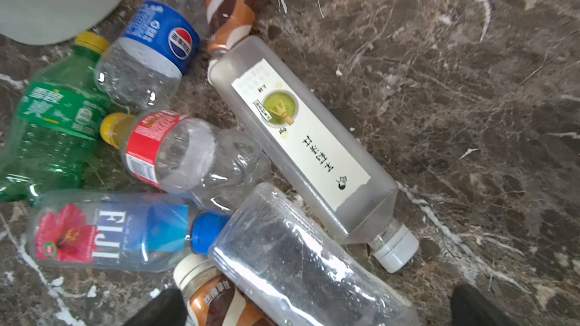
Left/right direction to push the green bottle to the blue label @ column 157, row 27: right.
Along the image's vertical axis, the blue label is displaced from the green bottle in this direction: up.
